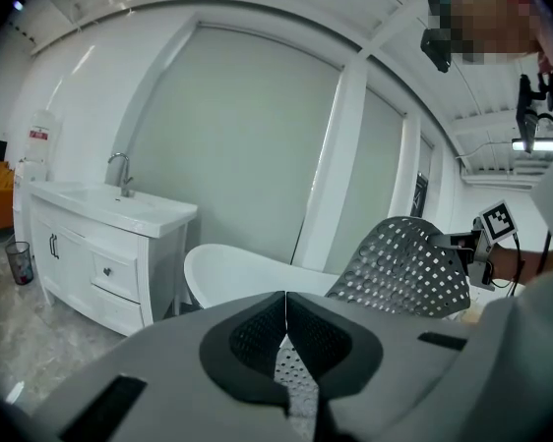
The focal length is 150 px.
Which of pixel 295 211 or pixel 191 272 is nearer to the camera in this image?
pixel 191 272

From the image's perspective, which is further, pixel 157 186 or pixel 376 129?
pixel 376 129

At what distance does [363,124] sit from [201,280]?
1.851 meters

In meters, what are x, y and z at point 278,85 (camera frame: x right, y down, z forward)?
(0.005, -1.153, 1.007)

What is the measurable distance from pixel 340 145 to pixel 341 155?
0.084m

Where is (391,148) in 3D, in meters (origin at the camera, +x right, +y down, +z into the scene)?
(1.331, -0.855, 1.360)

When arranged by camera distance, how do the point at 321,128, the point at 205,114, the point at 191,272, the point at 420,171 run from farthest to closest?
the point at 420,171, the point at 321,128, the point at 205,114, the point at 191,272

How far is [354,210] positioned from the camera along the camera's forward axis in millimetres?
1360

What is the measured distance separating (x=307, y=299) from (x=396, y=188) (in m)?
1.983

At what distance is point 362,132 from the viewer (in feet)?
4.081

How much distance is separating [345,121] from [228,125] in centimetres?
96.2

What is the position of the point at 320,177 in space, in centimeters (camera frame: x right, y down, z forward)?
(36.2, -36.6, 117.6)

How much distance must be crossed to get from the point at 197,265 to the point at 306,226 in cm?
88.9

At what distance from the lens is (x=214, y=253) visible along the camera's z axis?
758mm

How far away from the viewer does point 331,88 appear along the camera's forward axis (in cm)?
110.3

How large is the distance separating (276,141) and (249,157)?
0.256m

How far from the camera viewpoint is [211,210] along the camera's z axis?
108.0cm

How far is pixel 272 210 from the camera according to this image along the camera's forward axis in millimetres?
1188

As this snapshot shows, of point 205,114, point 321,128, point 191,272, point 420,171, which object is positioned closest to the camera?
point 191,272

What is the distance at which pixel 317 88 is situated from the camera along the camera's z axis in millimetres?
1076

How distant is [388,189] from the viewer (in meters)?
1.428

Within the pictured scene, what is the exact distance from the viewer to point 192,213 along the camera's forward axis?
842 mm

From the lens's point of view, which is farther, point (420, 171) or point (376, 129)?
point (420, 171)
